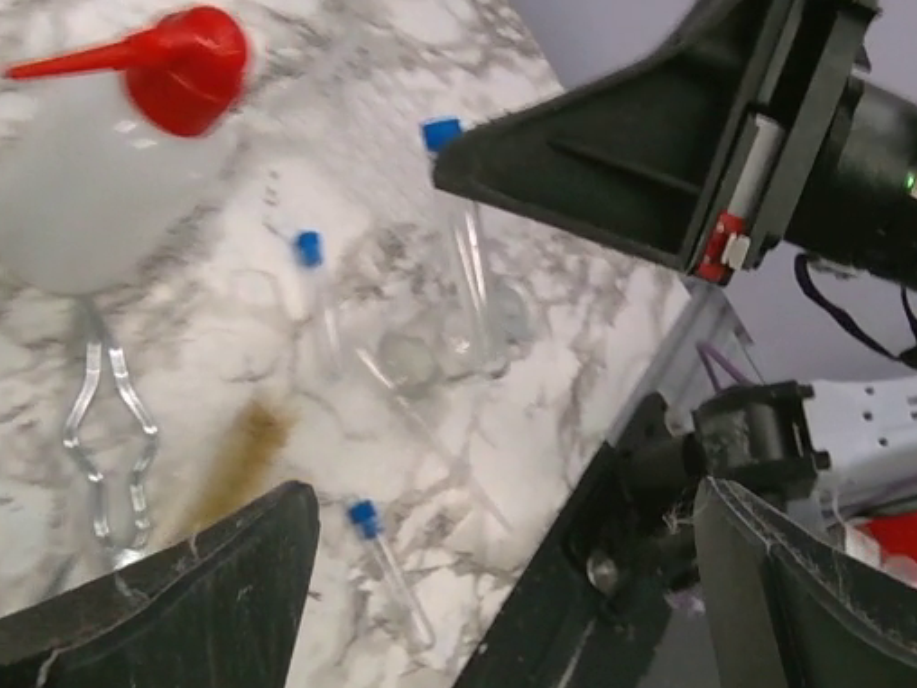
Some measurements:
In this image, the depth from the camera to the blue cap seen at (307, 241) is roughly 429 millimetres.
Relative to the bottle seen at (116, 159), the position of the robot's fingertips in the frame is lower.
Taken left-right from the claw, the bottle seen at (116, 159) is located 137 millimetres left.
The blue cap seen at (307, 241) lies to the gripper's left.
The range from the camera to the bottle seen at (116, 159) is 262 millimetres.
